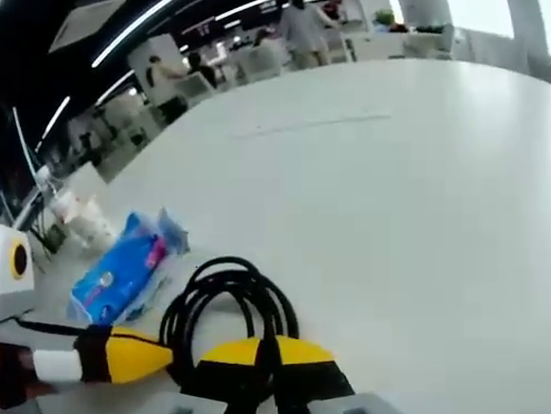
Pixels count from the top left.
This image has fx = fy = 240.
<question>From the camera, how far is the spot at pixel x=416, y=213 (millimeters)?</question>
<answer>approximately 179mm</answer>
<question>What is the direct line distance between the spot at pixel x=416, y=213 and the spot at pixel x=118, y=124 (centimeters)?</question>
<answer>approximately 459.0cm</answer>
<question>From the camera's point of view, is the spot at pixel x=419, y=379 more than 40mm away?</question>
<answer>yes</answer>
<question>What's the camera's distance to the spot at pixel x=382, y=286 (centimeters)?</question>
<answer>approximately 14.5cm</answer>
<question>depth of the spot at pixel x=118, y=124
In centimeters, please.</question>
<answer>approximately 338.3cm</answer>
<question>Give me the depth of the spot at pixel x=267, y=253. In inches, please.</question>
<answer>approximately 7.9in</answer>
